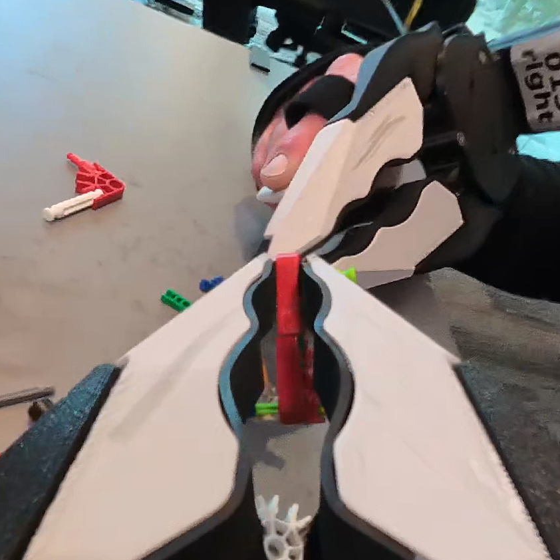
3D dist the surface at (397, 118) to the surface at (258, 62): 0.339 m
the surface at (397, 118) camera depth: 0.202 m
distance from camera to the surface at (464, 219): 0.227 m
